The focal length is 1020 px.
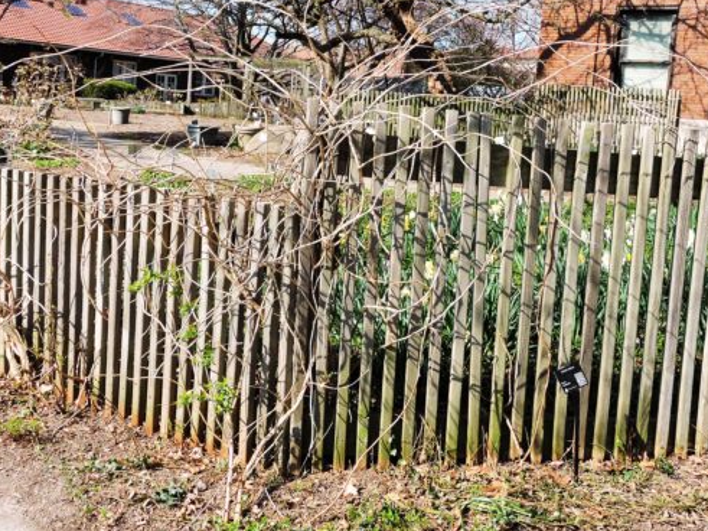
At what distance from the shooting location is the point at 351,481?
14.7 ft

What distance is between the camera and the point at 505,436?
480 centimetres

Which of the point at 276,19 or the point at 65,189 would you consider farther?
the point at 276,19

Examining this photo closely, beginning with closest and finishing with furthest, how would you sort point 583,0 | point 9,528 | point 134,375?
point 9,528 → point 134,375 → point 583,0

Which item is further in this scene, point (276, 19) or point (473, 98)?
point (276, 19)

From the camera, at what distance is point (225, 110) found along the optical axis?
117 ft

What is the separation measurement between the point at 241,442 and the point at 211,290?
2.43ft

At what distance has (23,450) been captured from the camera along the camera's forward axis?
16.4 ft

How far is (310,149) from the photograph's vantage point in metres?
4.46

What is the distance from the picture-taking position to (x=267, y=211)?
454 cm

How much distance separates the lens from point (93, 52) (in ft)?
157

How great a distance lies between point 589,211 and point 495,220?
8.85 ft

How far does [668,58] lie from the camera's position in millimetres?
20196

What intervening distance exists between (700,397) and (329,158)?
2.16 m

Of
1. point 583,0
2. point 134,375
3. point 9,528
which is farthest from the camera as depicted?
point 583,0

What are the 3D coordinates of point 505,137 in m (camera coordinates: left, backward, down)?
(-0.74, -4.96, -0.62)

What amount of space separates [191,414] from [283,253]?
1.04 meters

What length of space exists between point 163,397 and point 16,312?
1285 millimetres

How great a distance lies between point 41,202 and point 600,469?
3.28m

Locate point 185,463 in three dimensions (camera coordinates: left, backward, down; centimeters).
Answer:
(79, -478, 93)

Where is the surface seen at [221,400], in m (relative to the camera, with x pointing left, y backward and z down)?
(0.58, -4.46, 0.59)

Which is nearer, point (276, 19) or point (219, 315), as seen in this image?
point (219, 315)

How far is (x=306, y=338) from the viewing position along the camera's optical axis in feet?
15.0
